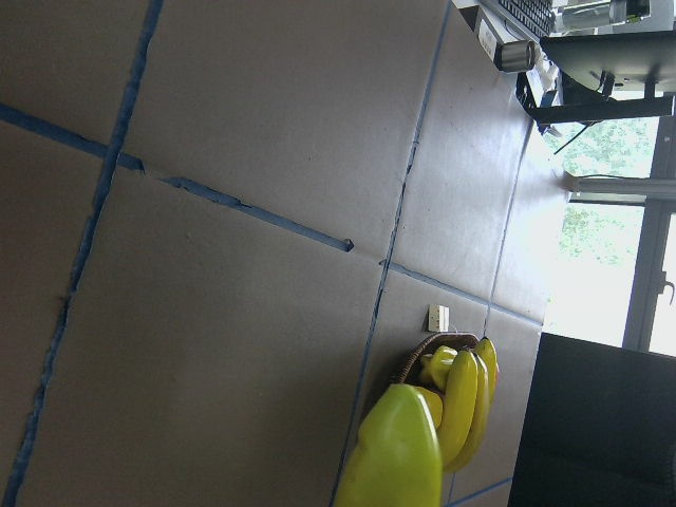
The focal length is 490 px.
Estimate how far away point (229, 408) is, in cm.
47.8
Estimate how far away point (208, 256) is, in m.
0.436
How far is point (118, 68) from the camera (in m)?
0.354
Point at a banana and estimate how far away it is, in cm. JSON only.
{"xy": [461, 385], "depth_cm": 67.6}
